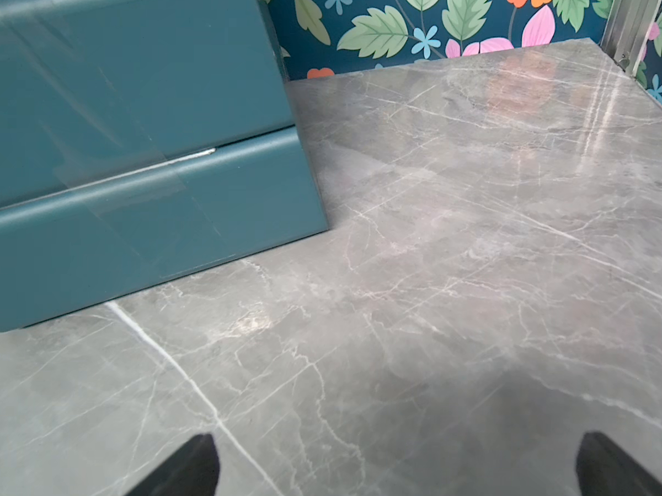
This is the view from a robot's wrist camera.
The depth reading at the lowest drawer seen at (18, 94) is 0.149 m.
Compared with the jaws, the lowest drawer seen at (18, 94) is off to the left.
